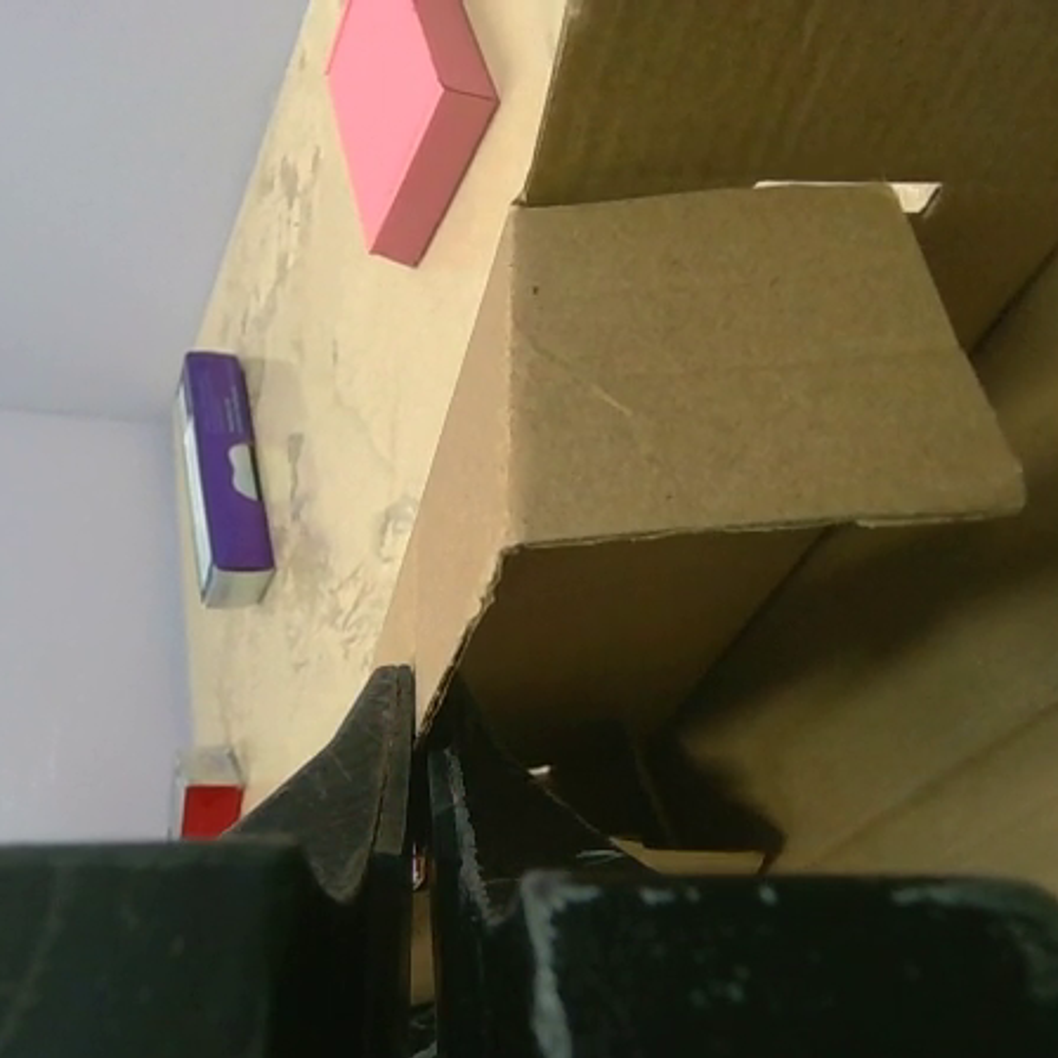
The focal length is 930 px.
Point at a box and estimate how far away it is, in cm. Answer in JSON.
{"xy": [407, 81], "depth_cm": 36.3}
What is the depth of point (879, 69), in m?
0.103
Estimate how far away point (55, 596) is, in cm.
85.6
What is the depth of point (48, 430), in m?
0.918
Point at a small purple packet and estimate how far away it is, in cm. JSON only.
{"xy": [230, 525], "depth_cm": 60.9}
